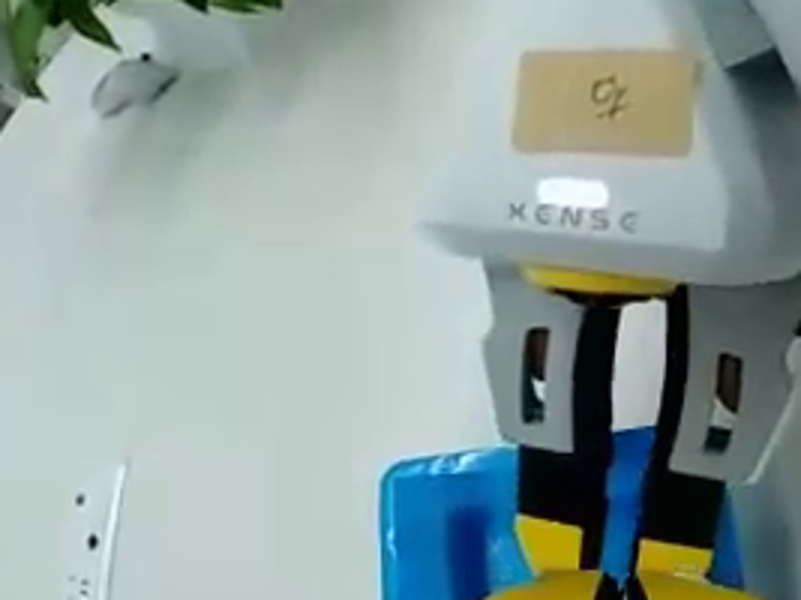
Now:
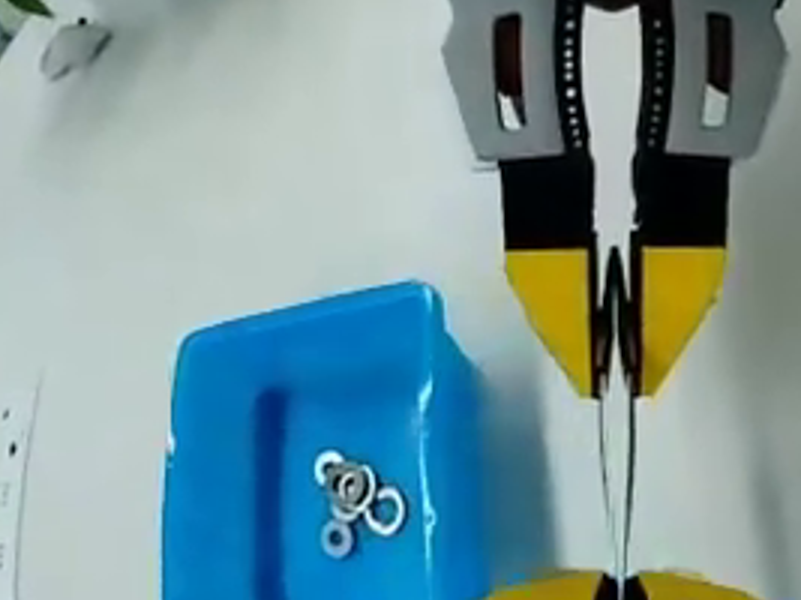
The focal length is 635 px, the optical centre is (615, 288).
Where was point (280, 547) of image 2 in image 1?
out of view
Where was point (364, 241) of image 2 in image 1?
hidden
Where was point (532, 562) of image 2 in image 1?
out of view
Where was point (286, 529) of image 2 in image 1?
out of view
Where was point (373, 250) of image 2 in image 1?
hidden
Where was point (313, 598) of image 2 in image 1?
out of view
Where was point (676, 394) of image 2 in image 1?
out of view
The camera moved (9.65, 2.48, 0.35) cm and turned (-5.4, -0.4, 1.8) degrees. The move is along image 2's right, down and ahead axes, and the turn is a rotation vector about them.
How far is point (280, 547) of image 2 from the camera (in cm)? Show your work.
Match in image 1: out of view, so can't triangulate
Depth by eye ≈ 22.2 cm
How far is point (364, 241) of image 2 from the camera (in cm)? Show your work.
Match in image 1: hidden, so can't triangulate
Depth by eye ≈ 29.4 cm
